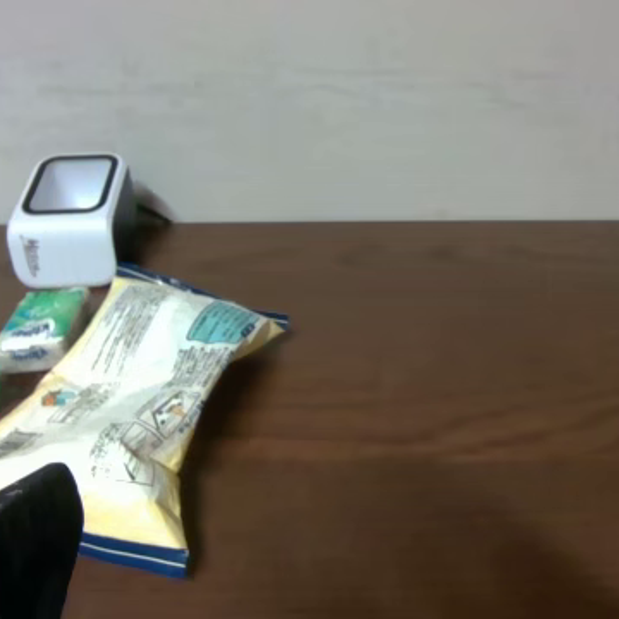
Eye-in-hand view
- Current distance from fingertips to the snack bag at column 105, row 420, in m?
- About 0.232 m from the snack bag at column 105, row 420.
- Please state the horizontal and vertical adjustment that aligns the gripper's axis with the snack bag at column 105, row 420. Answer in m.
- Move the gripper 0.129 m to the left and 0.101 m down.
